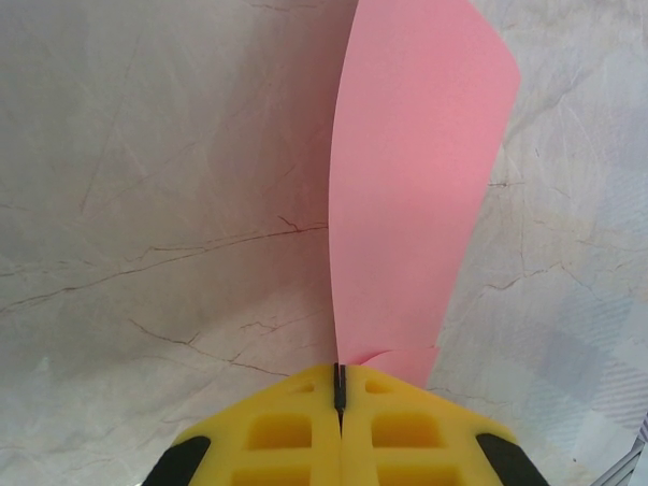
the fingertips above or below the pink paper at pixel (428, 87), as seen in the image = Below.
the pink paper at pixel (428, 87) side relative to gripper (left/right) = Right.
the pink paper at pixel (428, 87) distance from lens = 12cm.
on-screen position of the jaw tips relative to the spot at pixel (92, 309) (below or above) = Below.
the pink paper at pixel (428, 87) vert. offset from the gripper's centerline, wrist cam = Up: 6cm.
